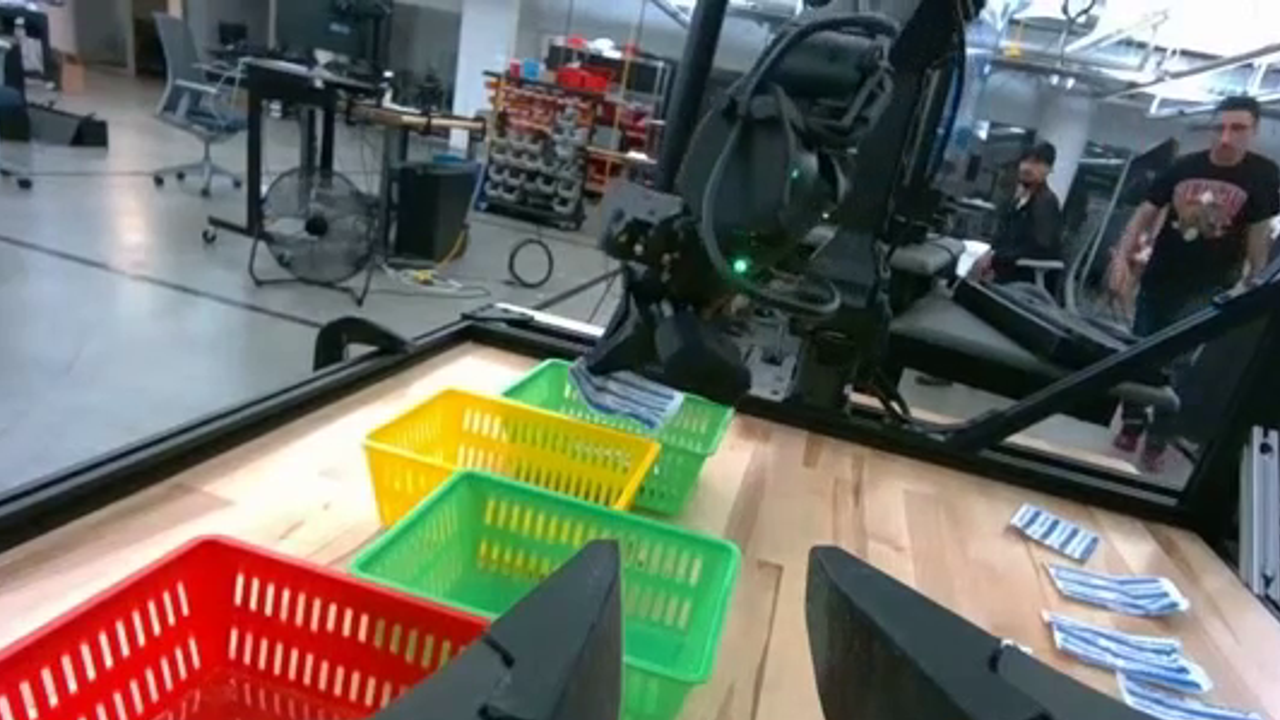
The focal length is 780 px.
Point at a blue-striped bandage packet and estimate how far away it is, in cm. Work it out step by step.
Position in the image: (1144, 658)
Edges: (1053, 629), (1203, 672)
Apparent span = √((1203 - 1053)² + (672 - 629)²) = 156 px
Physical span ≈ 9.3 cm
Depth = focal length · physical span / apparent span = 780 · 9.3 / 156 = 46.5 cm
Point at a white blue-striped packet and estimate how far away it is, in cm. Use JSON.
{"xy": [1059, 533], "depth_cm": 64.1}
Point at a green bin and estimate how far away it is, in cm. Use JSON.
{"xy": [492, 530], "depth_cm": 42.9}
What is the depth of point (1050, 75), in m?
3.493
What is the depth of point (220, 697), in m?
0.322
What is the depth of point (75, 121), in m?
4.048
